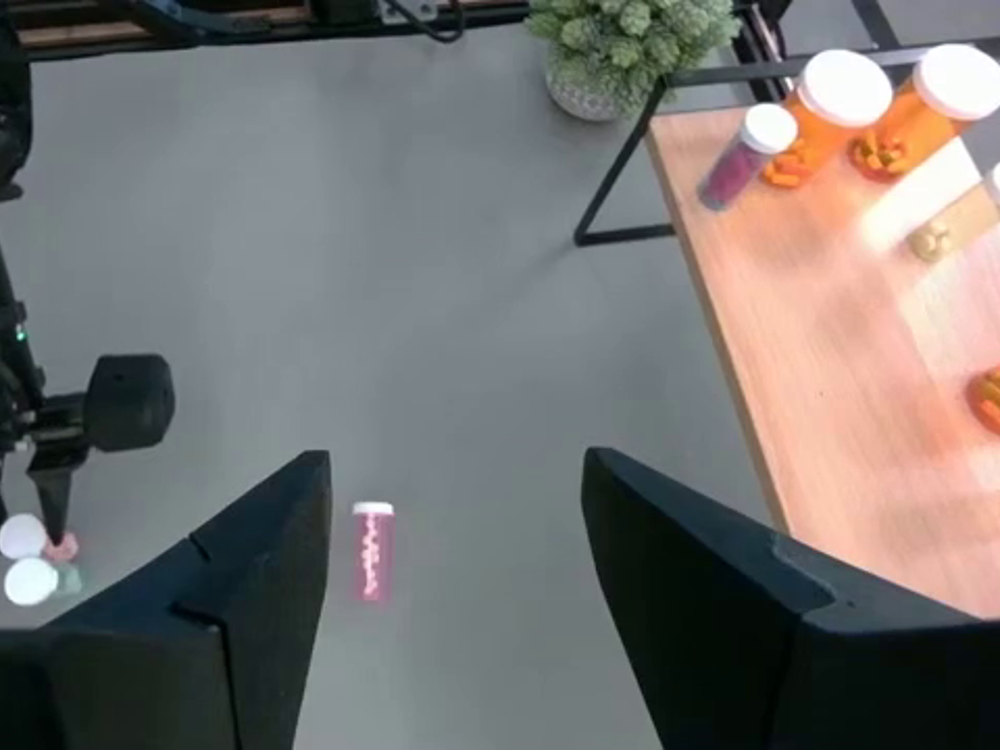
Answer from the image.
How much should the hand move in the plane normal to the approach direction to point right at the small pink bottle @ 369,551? Shift 3.6 centimetres to the left and 21.7 centimetres down.
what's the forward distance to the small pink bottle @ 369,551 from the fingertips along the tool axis 28.9 centimetres from the fingertips.
